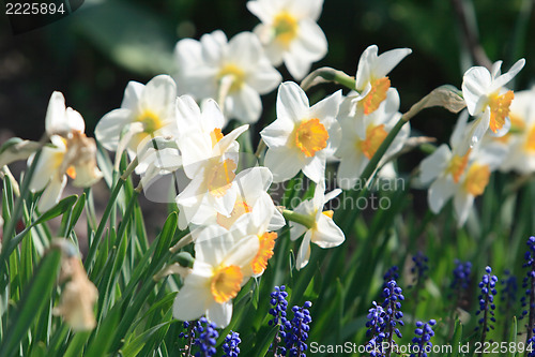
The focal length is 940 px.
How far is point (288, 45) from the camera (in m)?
0.719
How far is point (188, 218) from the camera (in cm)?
49.4
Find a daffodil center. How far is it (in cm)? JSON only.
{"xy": [500, 109], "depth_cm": 56.1}
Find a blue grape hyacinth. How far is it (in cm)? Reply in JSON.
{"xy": [487, 302], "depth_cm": 54.0}
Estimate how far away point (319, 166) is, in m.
0.550
